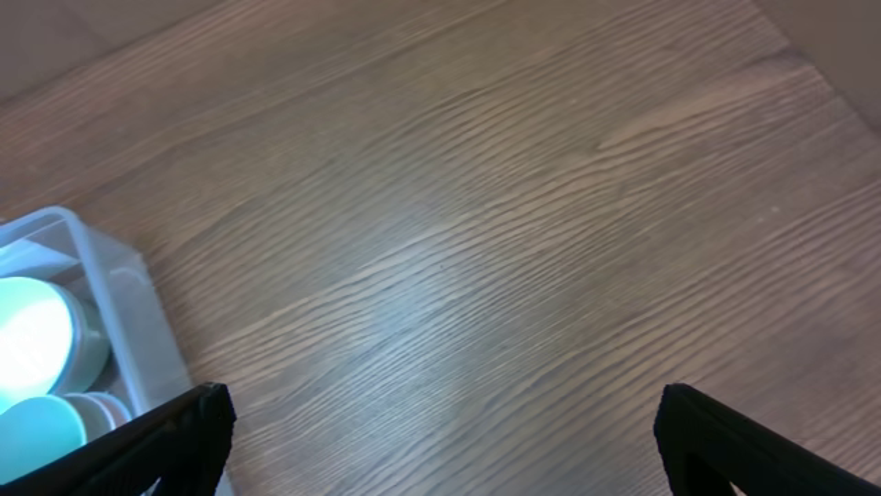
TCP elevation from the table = 0.33 meters.
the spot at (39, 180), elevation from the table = 0.00 meters.
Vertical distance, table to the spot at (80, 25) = 0.05 meters.
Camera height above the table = 0.43 meters.
